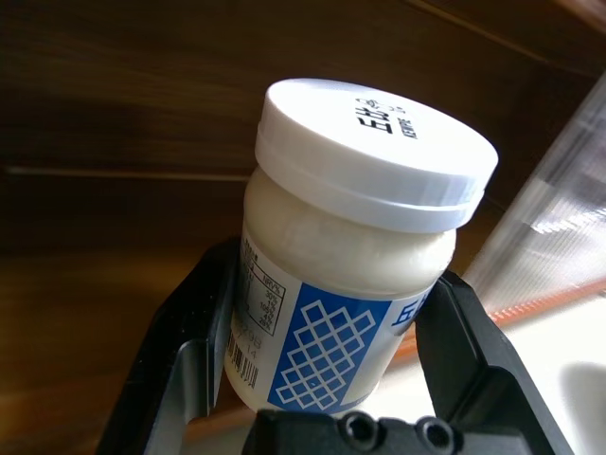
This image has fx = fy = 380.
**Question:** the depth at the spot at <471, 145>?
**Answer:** 7.7 cm or so.

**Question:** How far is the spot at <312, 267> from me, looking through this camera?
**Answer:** It's roughly 7.1 cm from the lens.

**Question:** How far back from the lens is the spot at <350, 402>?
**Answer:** It's roughly 9.8 cm from the lens.

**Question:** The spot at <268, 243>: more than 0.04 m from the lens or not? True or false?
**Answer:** True

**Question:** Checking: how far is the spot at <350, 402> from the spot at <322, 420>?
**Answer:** They're about 4.1 cm apart.

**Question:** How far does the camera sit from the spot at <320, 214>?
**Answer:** Its depth is about 6.8 cm.

